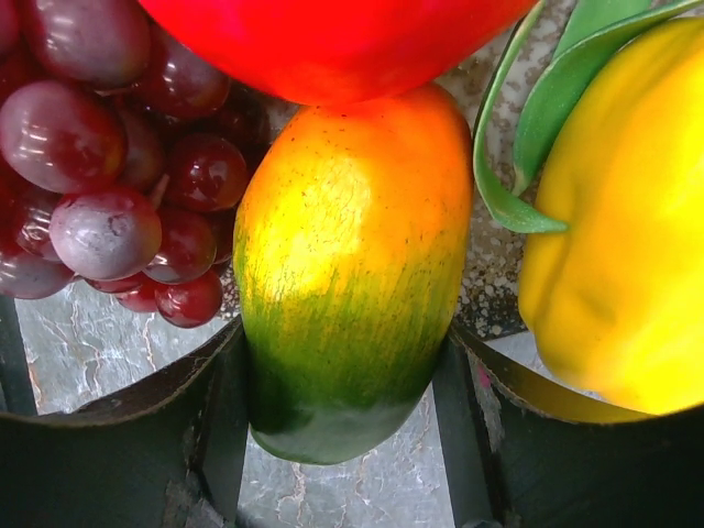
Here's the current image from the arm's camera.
the mango near (352, 274) fingertip range: 5.5 centimeters.
the yellow pepper near (616, 242) distance from fingertips: 8.7 centimeters.
the apple near (330, 33) left-right offset: Left: 0.1 centimeters.
